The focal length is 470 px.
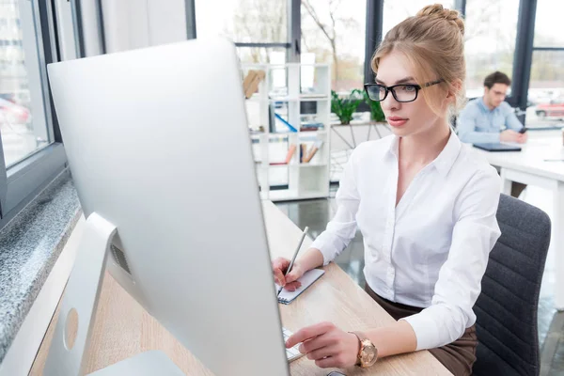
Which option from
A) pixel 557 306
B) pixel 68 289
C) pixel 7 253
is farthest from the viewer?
pixel 557 306

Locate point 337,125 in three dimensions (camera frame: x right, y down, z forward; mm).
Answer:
(580, -648, 4836)

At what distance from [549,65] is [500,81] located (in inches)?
98.9

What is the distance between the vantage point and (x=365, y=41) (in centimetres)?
514

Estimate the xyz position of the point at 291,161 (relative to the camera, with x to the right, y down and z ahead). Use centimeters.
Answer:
(10, -27, 462)

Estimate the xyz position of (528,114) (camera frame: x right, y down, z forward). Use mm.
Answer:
(3114, -931, 5883)

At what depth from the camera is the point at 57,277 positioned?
1029 mm

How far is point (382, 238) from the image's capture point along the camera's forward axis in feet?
4.09

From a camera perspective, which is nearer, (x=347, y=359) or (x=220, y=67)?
(x=220, y=67)

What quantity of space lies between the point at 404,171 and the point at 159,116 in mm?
942

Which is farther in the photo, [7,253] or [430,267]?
[430,267]

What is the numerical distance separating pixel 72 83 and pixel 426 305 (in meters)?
0.98

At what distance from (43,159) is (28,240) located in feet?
1.91

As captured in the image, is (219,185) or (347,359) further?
(347,359)

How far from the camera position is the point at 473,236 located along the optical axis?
0.99 meters

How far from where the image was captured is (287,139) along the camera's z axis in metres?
4.93

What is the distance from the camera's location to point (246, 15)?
4.79 meters

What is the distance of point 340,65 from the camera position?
5.15m

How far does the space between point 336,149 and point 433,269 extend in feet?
13.3

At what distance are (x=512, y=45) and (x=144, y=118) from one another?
243 inches

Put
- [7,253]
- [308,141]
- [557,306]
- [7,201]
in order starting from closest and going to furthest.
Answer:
[7,253] → [7,201] → [557,306] → [308,141]

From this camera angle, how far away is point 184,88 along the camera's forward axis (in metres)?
0.40

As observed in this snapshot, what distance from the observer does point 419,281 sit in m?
1.19
